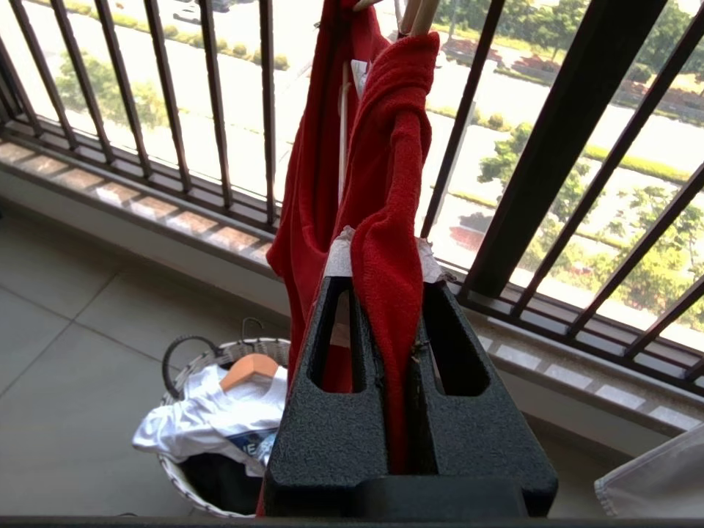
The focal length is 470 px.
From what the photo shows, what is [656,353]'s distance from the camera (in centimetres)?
103.3

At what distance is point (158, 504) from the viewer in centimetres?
103.4

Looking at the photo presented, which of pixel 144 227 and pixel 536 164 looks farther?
pixel 144 227

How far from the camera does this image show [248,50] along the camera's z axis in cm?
92.4

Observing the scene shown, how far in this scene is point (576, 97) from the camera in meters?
0.745

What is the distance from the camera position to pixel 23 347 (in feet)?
4.187

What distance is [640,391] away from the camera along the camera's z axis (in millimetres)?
1031

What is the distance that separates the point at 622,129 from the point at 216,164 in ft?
2.899

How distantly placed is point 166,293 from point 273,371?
0.642 m

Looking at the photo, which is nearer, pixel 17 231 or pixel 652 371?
pixel 652 371

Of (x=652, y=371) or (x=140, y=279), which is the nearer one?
(x=652, y=371)

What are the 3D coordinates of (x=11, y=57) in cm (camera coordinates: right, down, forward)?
(-92.6, -56.0, 125.1)

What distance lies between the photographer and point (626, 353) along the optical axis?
1.035 metres

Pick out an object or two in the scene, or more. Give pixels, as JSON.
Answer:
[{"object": "garment", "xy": [382, 184]}]

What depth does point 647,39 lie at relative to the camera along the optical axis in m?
0.673

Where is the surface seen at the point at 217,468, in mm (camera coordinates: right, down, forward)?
(-247, 373, 857)

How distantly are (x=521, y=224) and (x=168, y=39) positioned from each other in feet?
2.711

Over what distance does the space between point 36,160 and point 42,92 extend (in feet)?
0.639
